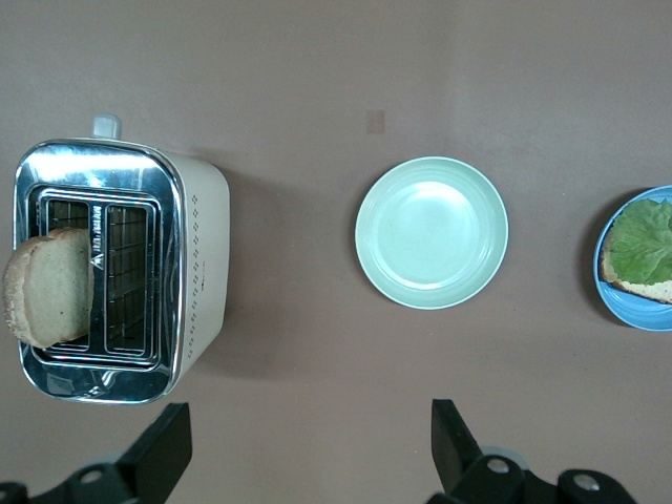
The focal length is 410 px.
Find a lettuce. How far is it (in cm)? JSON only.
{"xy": [641, 252], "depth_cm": 52.0}
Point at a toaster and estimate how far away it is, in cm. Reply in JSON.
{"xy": [150, 205], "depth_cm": 35.9}
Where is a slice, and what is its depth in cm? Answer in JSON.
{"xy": [47, 280], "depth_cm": 34.7}
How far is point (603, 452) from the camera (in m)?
0.603
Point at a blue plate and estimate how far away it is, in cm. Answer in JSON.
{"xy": [643, 314], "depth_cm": 55.5}
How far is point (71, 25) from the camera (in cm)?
50.2
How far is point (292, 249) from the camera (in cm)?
55.0
